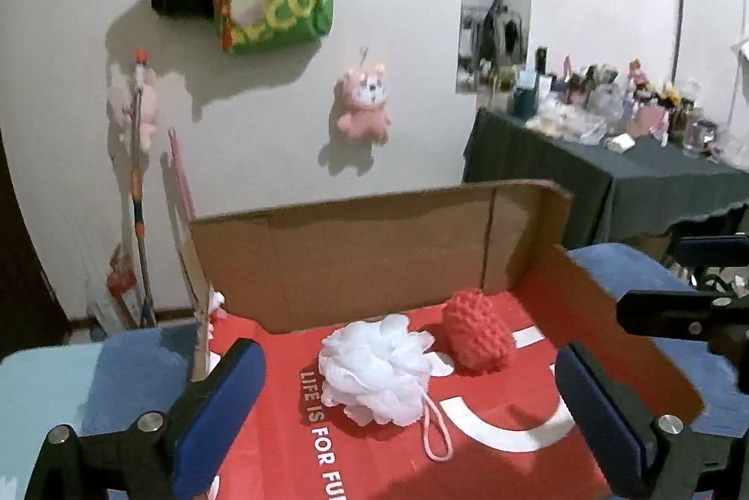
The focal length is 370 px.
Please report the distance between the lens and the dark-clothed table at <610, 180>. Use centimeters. approximately 75.9 cm
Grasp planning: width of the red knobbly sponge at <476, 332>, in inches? approximately 2.0 in
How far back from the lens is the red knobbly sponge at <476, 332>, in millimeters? approximately 315 mm
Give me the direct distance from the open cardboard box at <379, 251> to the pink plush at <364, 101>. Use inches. approximately 32.9 in
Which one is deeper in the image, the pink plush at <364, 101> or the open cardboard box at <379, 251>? the pink plush
